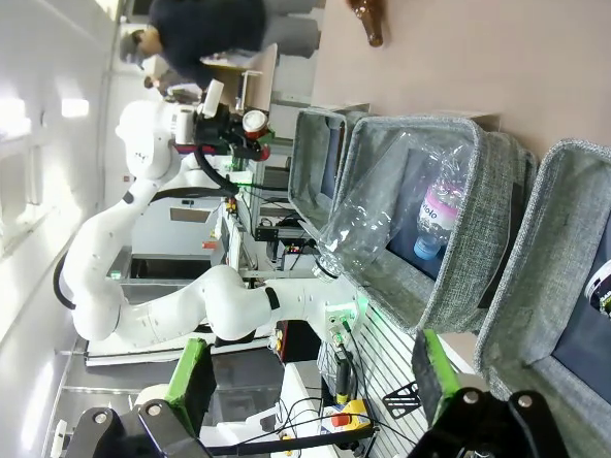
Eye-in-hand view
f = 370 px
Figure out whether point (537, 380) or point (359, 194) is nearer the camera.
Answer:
Point (537, 380).
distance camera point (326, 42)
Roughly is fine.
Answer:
897 mm.
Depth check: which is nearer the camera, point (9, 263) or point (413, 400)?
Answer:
Point (413, 400).
